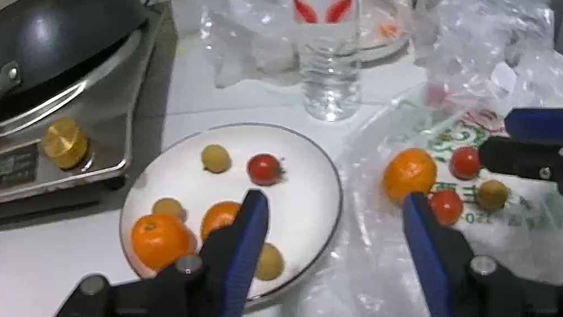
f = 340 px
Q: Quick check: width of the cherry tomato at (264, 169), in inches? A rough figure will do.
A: 1 inch
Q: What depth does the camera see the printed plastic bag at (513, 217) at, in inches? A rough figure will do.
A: 10 inches
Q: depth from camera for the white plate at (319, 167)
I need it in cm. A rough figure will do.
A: 27 centimetres
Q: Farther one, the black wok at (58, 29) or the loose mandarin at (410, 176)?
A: the black wok
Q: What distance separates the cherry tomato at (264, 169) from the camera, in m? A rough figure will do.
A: 0.27 metres
